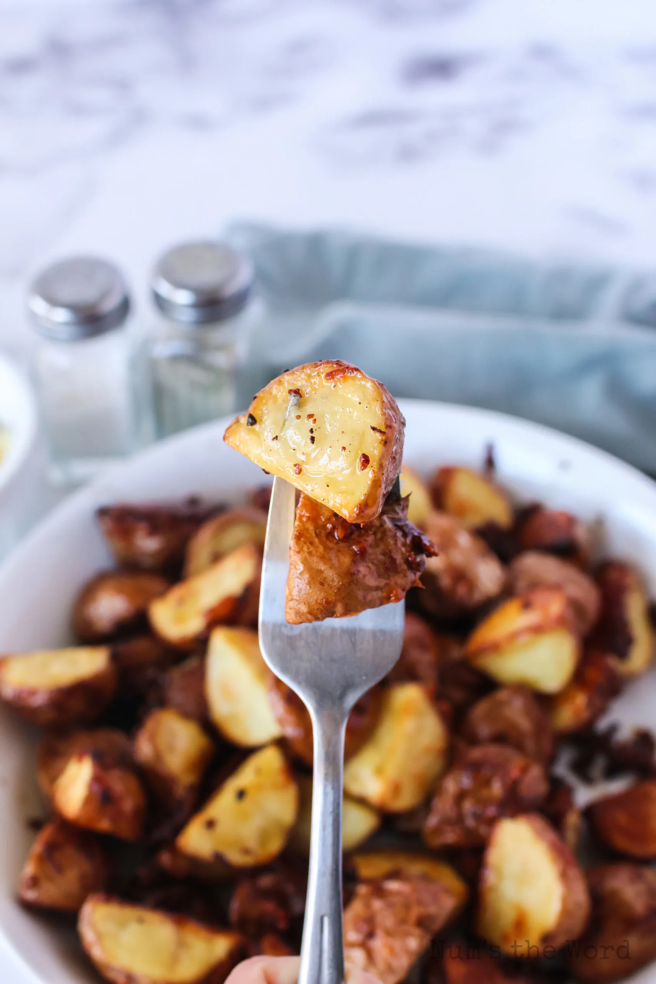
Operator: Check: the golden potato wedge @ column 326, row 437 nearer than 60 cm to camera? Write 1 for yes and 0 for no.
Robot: 1
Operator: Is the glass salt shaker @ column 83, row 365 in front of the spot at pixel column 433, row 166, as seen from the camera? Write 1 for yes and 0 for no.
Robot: 1
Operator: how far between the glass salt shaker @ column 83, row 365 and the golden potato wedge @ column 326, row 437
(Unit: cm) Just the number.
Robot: 22.9
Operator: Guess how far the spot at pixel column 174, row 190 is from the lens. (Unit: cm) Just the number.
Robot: 67.5
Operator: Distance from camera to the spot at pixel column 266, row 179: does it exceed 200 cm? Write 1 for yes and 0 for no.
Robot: 0
